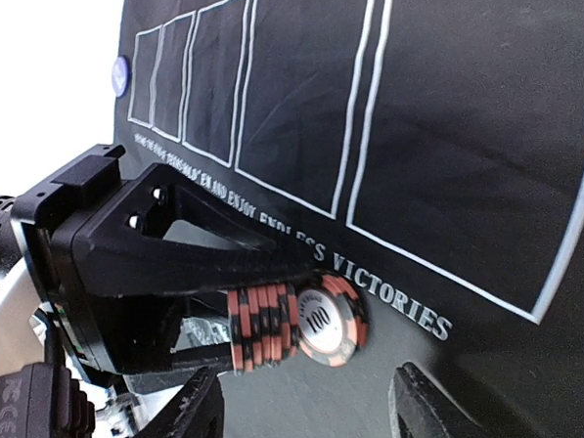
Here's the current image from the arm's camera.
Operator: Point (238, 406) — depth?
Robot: Looks like 8.6 inches.
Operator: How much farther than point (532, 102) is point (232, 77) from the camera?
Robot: Depth difference is 3.9 inches.
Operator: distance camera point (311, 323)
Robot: Point (311, 323) sits about 5.0 inches away.
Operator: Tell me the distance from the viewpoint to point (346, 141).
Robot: About 4.4 inches from the camera.
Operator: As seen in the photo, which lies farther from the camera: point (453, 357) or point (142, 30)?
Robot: Point (142, 30) is farther.
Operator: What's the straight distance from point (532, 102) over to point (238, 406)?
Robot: Estimated: 9.8 inches.
